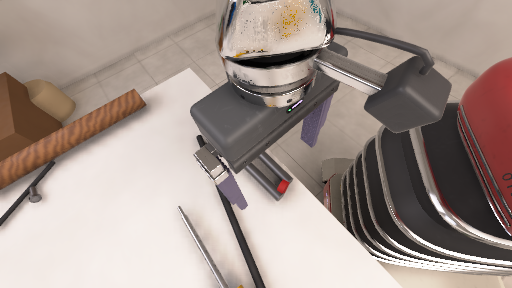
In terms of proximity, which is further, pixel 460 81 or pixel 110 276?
pixel 460 81

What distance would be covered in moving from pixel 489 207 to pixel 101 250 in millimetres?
652

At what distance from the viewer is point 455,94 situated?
1316mm

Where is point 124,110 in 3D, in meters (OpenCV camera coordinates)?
(-0.281, -0.072, 0.448)

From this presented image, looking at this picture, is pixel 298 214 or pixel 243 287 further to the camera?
pixel 298 214

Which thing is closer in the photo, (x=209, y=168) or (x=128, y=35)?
(x=209, y=168)

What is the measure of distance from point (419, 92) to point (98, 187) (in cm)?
48.5

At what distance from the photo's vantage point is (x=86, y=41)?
5.247 ft

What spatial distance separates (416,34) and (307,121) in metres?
1.79

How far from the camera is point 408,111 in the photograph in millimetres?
93

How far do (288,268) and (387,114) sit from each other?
0.28 meters

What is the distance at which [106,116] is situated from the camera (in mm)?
436

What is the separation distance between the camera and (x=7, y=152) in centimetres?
106.0

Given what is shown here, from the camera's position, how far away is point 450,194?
391 mm

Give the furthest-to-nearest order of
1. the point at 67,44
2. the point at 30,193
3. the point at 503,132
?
the point at 67,44
the point at 30,193
the point at 503,132

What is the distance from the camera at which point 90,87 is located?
1.68 meters

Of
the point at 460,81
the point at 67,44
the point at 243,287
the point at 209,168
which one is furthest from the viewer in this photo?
the point at 67,44

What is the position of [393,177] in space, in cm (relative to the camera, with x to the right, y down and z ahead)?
(32.3, 7.9, 49.2)

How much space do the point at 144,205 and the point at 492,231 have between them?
598 millimetres

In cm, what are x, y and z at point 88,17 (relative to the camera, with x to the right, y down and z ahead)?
(-121.2, -91.5, 151.7)

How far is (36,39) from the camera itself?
142.7 centimetres

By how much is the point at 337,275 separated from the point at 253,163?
211mm

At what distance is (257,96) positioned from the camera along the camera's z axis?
135 millimetres
